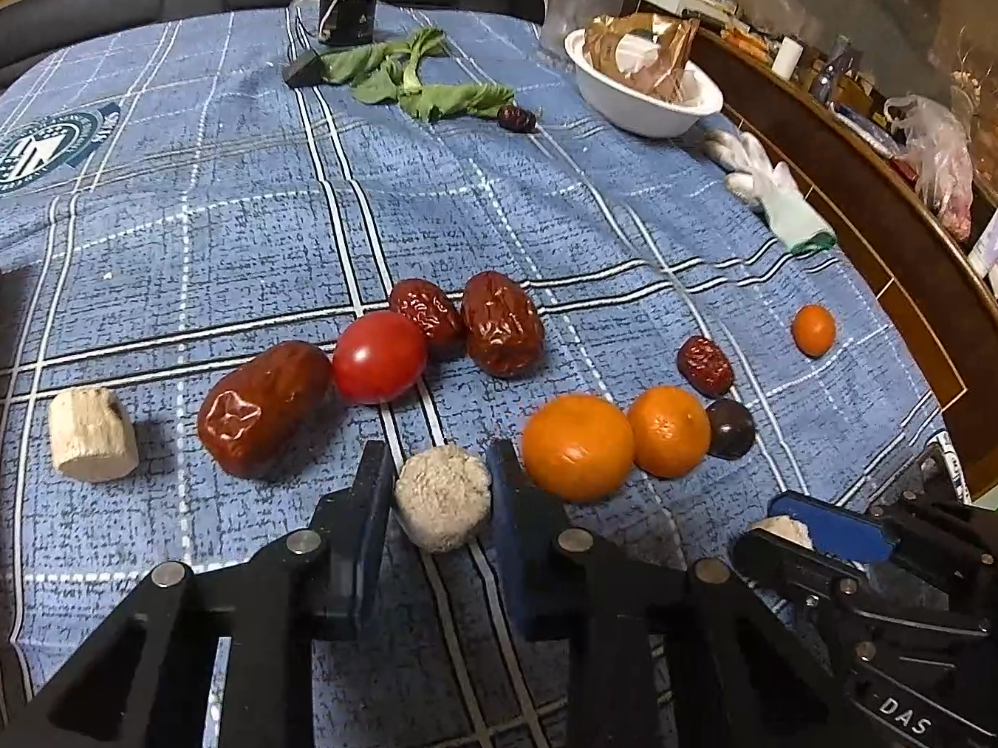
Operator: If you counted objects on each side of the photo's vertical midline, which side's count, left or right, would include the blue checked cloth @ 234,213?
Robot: left
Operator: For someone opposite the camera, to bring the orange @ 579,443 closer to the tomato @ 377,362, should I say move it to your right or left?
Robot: right
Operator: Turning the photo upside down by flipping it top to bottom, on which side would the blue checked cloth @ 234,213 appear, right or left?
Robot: left
